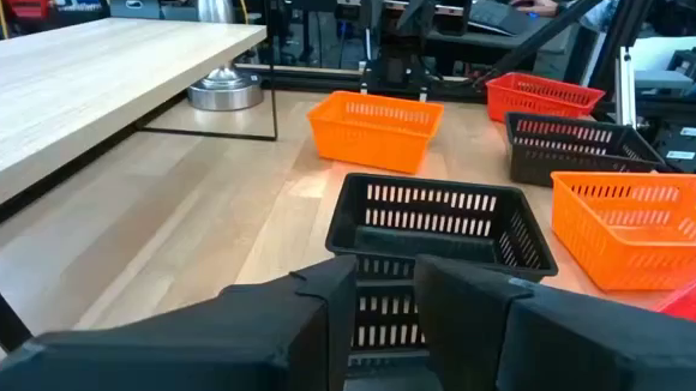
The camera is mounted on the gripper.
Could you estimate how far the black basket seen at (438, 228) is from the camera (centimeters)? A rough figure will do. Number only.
38
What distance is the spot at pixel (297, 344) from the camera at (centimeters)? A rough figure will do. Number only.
5
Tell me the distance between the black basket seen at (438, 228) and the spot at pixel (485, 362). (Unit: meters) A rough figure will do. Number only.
0.33
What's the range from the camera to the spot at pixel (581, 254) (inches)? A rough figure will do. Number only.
14
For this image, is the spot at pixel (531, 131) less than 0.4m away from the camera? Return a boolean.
False
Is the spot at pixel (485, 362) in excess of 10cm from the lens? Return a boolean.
False
